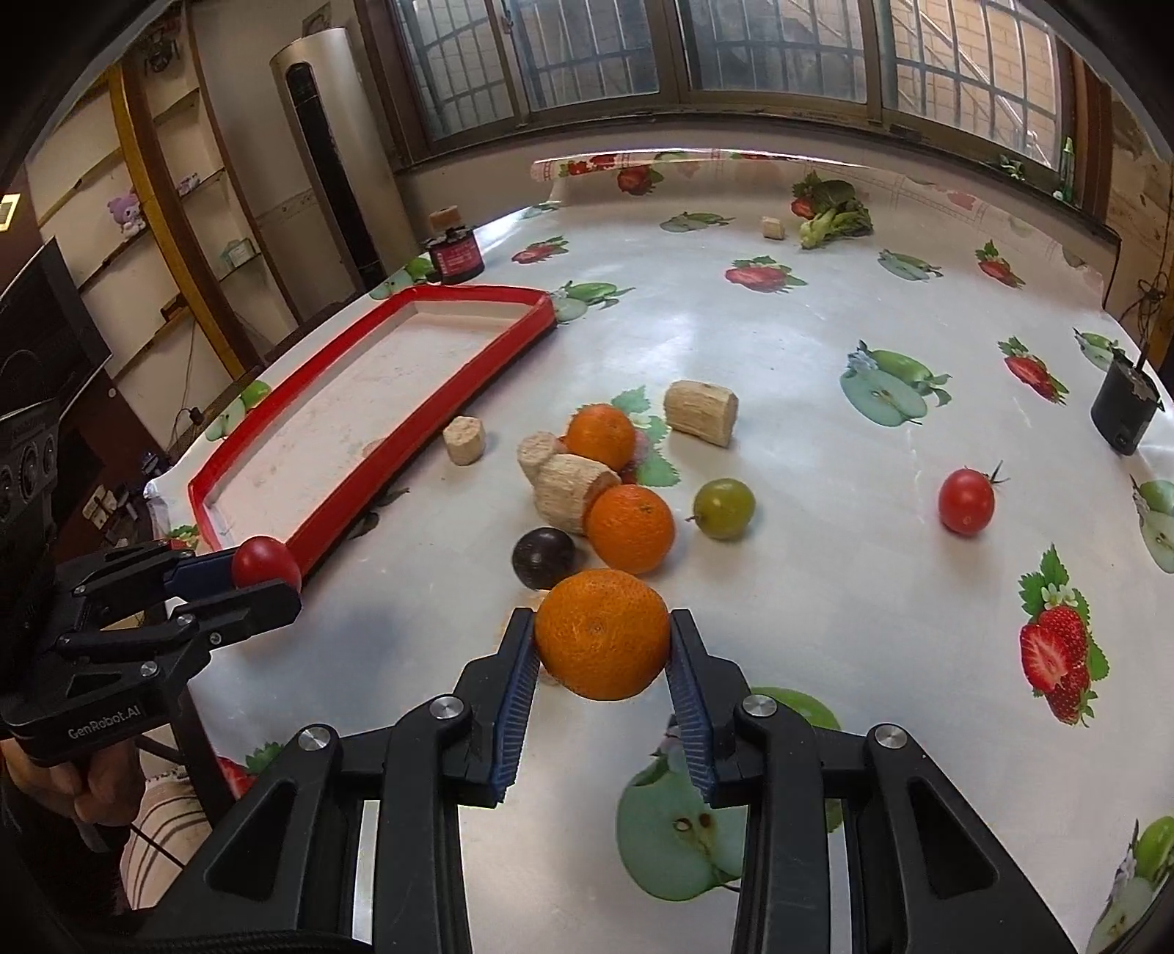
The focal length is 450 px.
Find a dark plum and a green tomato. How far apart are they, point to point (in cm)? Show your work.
Dark plum: pixel (541, 557), depth ~ 18.0 cm
Green tomato: pixel (723, 508), depth ~ 18.3 cm
Gap in the image plane ~ 7.7 cm
Depth gap = 18.3 - 18.0 = 0.3 cm
Distance = sqrt(gap in the image plane**2 + depth gap**2) = sqrt(7.7**2 + 0.3**2) = 7.7 cm
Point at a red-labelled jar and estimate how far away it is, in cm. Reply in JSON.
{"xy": [457, 257], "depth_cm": 43.7}
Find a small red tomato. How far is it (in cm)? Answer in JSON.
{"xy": [967, 500], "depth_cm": 15.7}
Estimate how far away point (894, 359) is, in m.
0.26
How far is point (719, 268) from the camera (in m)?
0.37
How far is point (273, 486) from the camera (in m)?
0.28
